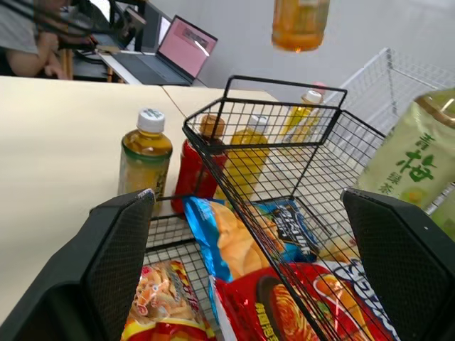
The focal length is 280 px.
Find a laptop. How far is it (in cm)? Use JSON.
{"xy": [183, 51], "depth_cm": 123.2}
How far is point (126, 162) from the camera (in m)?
0.317
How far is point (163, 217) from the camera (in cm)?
32.1
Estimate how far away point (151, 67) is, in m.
1.188
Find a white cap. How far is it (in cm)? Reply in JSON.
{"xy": [151, 120], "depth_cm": 29.8}
